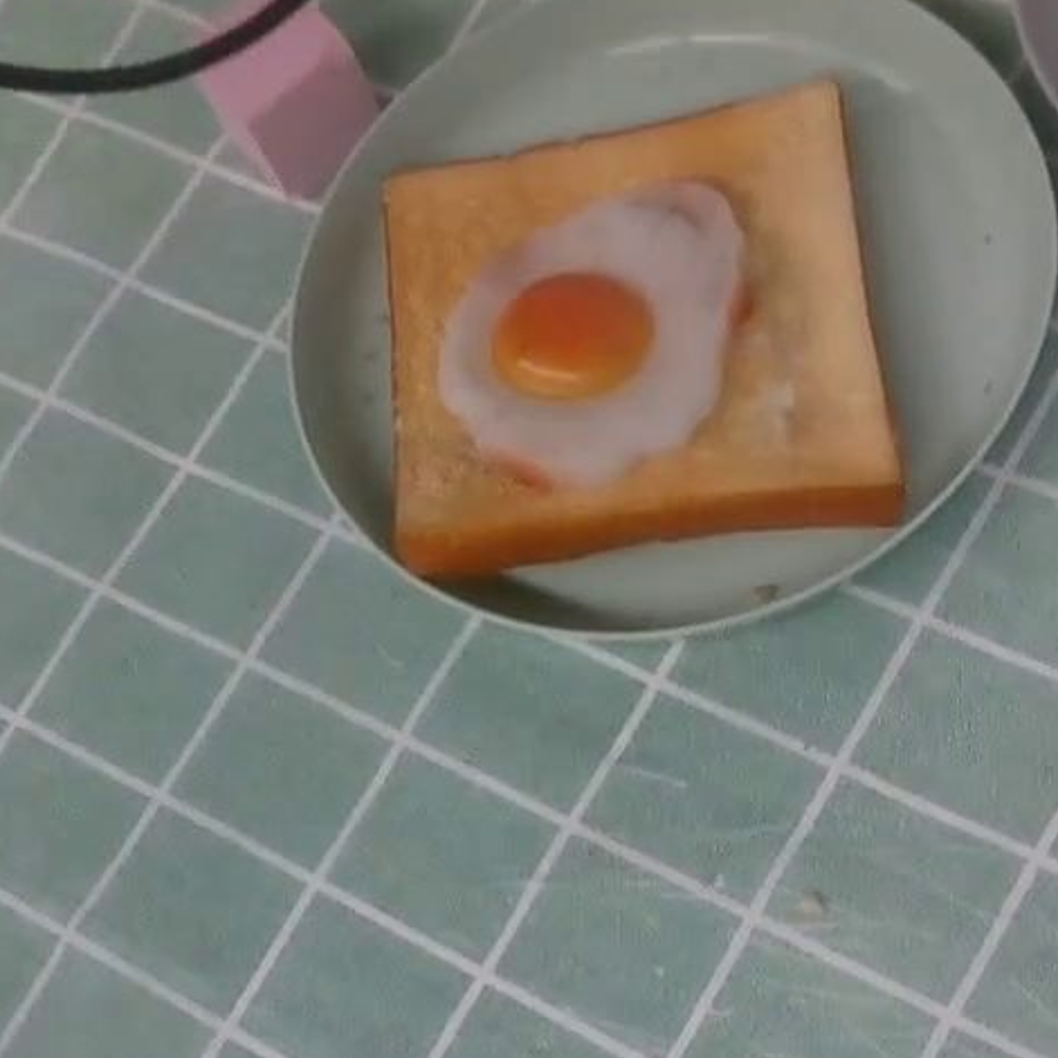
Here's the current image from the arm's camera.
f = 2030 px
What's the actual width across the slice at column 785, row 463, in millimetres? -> It's about 114 millimetres across.
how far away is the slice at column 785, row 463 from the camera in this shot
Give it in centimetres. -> It's about 46.1 centimetres away.
